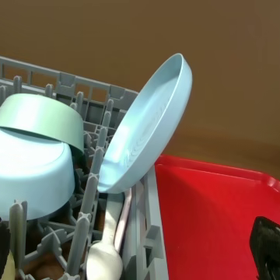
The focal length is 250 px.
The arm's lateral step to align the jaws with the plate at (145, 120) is 22 mm right.
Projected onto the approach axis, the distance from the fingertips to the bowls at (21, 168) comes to 121 mm.
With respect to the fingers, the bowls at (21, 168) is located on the left.
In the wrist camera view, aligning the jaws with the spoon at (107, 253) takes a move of 20 mm left and 112 mm down.
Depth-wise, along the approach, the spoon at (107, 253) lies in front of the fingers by 82 mm.
